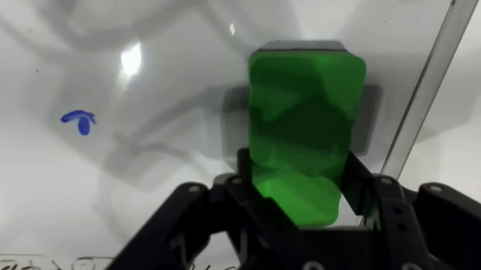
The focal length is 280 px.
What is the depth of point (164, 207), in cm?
10.5
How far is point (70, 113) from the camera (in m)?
0.158
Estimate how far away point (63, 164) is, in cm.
17.2
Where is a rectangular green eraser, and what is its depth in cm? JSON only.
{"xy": [306, 113], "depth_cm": 13.8}
